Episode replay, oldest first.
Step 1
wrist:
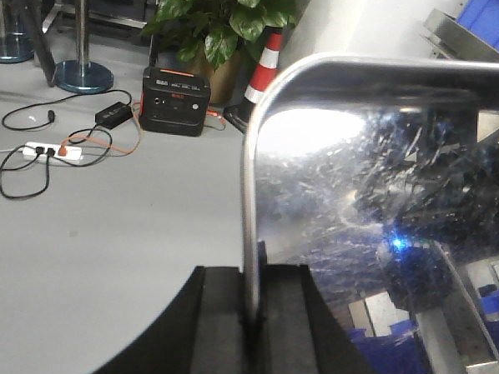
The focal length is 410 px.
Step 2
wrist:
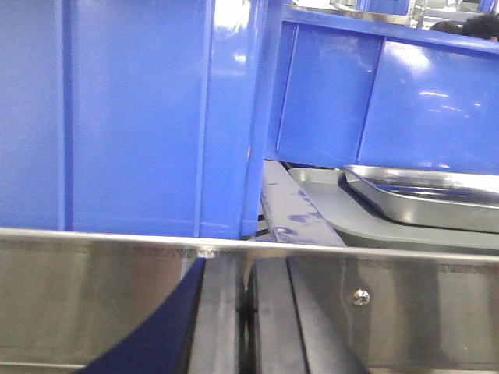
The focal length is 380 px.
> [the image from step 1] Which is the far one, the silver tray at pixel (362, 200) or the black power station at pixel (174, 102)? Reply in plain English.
The farther one is the black power station.
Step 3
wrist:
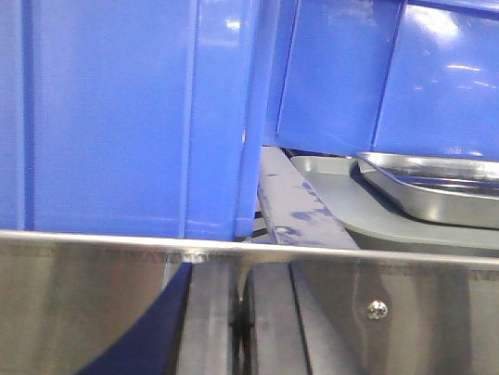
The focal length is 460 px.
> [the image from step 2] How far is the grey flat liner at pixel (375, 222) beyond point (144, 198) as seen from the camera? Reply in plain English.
About 19 centimeters further away.
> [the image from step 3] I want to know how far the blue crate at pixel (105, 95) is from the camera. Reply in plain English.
I'd estimate 19 centimeters.
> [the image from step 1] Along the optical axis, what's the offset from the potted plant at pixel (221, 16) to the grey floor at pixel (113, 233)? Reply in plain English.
Estimated -43 centimeters.
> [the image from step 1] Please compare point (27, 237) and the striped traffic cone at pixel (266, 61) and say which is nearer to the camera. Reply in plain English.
Point (27, 237) is closest.
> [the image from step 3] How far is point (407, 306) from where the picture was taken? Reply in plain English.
Maybe 21 centimeters.
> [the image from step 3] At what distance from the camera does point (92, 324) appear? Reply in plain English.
21 centimeters or so.
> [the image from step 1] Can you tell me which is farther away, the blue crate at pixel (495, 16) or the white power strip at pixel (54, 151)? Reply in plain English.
I think the white power strip.
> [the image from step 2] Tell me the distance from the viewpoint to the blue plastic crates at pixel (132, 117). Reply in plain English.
It's 20 centimeters away.
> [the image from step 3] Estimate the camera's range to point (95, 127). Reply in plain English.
20 centimeters or so.
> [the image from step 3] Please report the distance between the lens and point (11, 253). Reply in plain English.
Point (11, 253) sits about 20 centimeters away.
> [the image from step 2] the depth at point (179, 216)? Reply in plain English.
It's 23 centimeters away.
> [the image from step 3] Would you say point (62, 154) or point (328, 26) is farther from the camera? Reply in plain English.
The more distant is point (328, 26).
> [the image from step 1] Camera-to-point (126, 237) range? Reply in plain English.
Point (126, 237) sits about 142 centimeters away.
